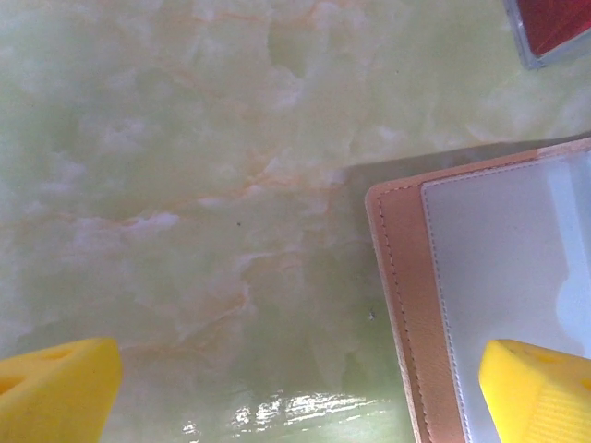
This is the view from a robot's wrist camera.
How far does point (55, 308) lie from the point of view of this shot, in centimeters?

12.0

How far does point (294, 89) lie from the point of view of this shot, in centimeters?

12.2

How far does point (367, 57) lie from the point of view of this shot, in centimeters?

12.3

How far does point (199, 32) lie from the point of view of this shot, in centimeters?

12.2

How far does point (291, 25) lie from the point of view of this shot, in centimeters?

12.2

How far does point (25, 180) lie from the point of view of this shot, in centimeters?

12.0

